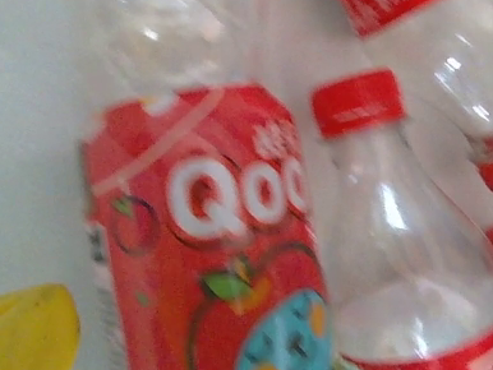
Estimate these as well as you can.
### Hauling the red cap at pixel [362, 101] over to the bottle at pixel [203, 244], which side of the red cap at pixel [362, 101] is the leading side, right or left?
Left.

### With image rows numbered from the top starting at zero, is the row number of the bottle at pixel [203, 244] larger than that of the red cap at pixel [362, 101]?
Yes.

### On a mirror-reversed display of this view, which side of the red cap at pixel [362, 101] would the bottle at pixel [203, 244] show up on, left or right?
Right.

